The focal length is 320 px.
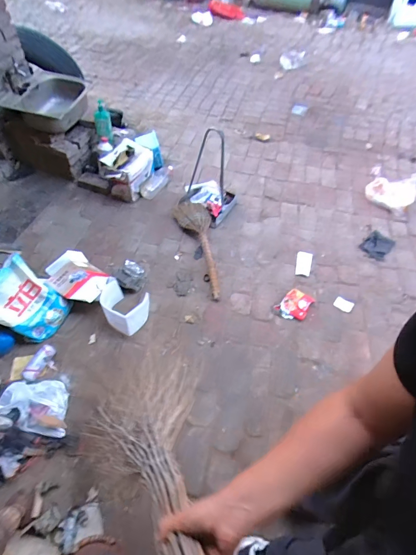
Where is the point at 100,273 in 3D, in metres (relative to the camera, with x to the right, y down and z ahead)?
(-0.563, -0.023, 1.686)

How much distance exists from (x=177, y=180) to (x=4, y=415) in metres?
1.691

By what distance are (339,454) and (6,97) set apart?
2560 mm

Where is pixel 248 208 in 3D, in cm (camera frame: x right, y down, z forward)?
(26.7, -44.9, 211.5)

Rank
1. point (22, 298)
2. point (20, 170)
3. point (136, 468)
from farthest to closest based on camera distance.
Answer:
point (20, 170), point (22, 298), point (136, 468)

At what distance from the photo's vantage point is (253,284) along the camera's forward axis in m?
1.758

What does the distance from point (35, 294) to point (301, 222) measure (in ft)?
5.120

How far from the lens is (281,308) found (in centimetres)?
166.1

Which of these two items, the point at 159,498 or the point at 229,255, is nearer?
the point at 159,498

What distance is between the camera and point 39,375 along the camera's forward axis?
138.8cm

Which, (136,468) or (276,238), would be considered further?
(276,238)

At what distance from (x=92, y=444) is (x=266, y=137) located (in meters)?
2.466

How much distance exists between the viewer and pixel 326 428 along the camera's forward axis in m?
0.404

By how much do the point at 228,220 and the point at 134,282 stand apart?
0.724 metres

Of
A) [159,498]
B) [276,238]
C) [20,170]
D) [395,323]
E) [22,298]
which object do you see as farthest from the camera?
[20,170]

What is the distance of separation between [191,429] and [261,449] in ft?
0.940

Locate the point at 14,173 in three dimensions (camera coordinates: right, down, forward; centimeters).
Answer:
(-131.4, -70.4, 219.3)

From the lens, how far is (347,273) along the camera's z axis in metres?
1.806

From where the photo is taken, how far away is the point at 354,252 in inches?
74.89

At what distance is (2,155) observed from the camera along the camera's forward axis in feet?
6.970

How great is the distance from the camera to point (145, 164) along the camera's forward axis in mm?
2124

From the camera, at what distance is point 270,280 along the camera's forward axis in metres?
1.778
